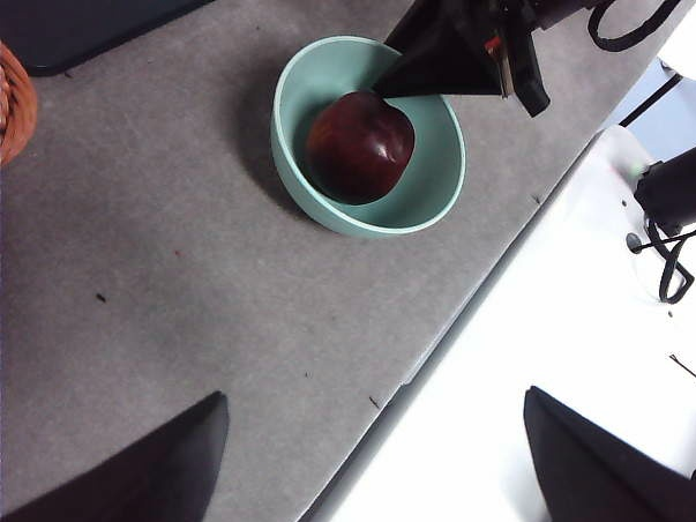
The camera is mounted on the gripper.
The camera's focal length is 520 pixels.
Q: How much farther forward along the approach axis is the bowl seen at (335, 66) than the fingertips? Tell me briefly.
A: Approximately 23.5 centimetres.
Q: For alignment with the wicker basket seen at (19, 109), what lateral step should the arm take? Tell me briefly.
A: Maybe 14.3 centimetres left.
Q: Along the gripper's forward direction, how far do the fingertips have left to the wicker basket seen at (19, 109)? Tell me briefly.
A: Still 11.2 centimetres.
Q: With depth held fixed, what translation aligns the gripper with the bowl seen at (335, 66)? Tell me briefly.
A: Approximately 2.7 centimetres left and 7.9 centimetres up.
